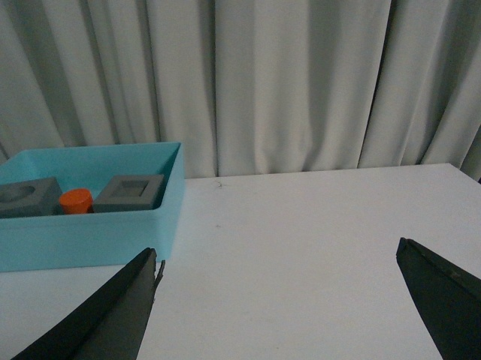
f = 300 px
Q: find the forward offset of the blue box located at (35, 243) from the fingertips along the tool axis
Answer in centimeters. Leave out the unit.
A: 24
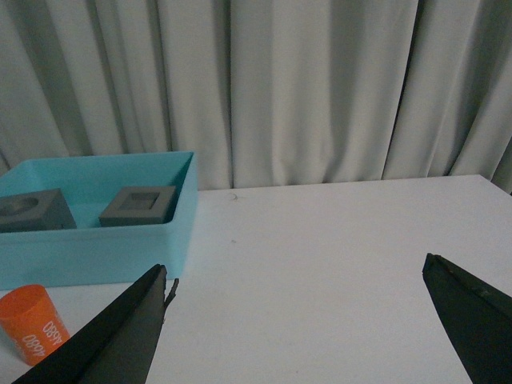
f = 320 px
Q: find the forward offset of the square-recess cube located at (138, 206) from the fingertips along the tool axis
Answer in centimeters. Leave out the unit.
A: 33
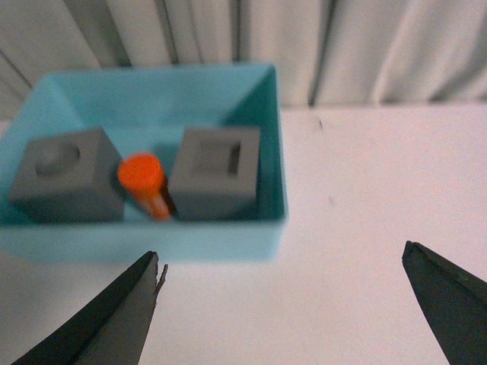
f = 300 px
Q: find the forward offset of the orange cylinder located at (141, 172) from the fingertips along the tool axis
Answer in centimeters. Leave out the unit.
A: 20
